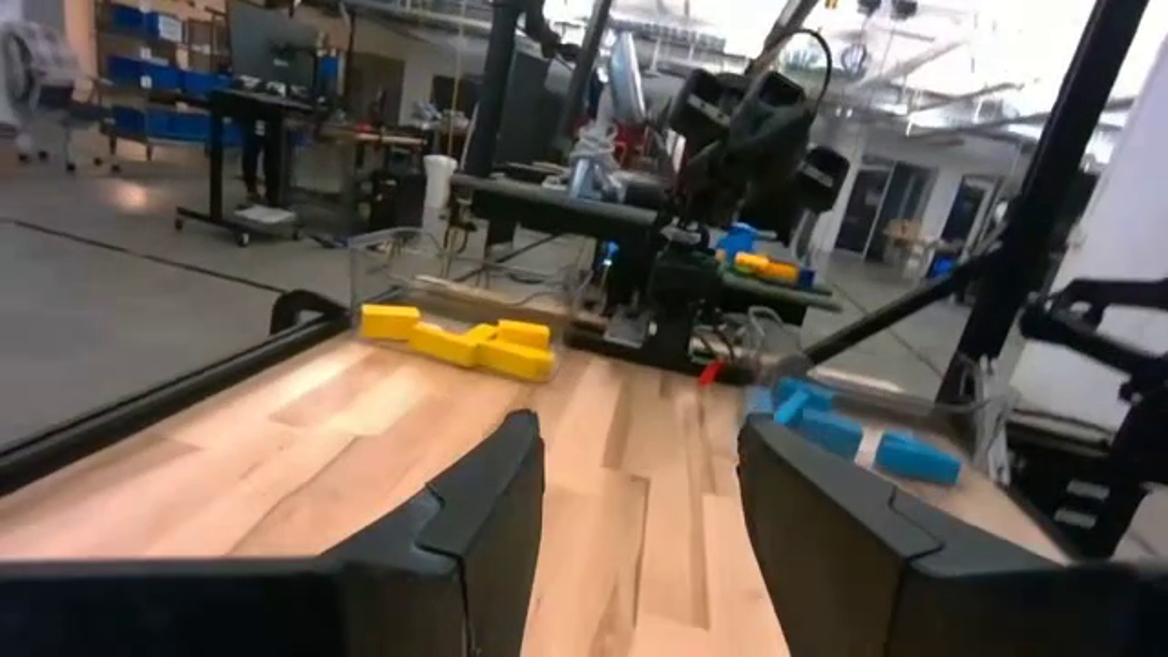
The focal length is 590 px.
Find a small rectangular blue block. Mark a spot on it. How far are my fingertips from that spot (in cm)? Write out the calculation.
Where the fingertips would meet: pixel (643, 437), depth ≈ 11.0 cm
Small rectangular blue block: pixel (825, 427), depth ≈ 60.1 cm
Ahead = object depth − fingertip depth = 60.1 − 11.0 = 49.1 cm
Right of the fingertips ≈ 23.1 cm
Down from the fingertips ≈ 7.7 cm
Total distance = √(ahead² + right² + down²) = √(49.1² + 23.1² + 7.7²) = 54.8 cm
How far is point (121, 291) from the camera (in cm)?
293.5
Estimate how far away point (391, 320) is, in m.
0.65
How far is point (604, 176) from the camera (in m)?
1.16
